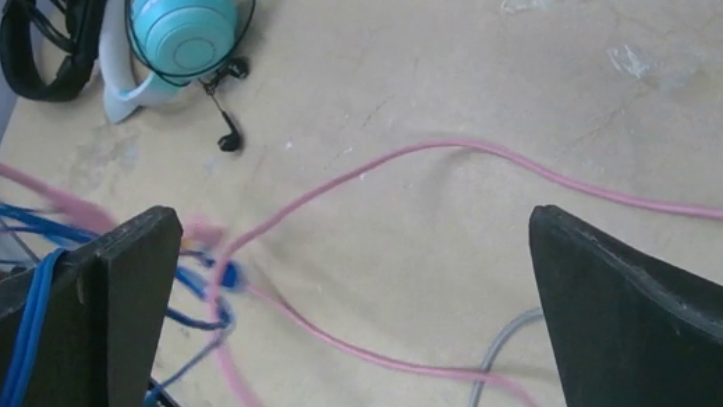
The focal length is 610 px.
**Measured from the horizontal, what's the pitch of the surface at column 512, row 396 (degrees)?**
0

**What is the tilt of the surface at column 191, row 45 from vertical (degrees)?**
11

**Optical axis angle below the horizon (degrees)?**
57

